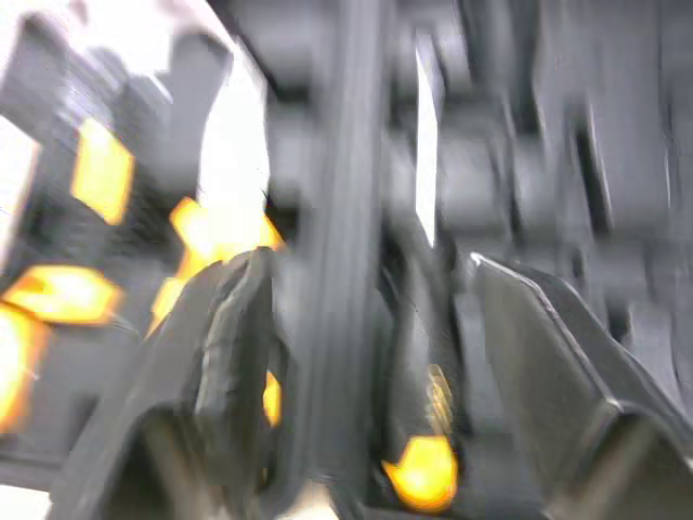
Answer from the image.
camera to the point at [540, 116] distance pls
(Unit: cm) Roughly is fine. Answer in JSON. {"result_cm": 15}
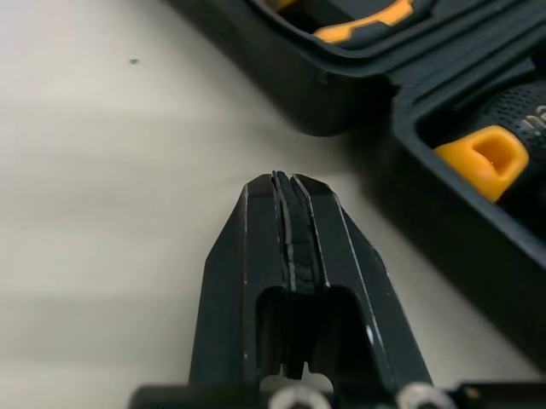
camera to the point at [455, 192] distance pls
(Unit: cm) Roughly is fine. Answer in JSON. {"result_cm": 8}
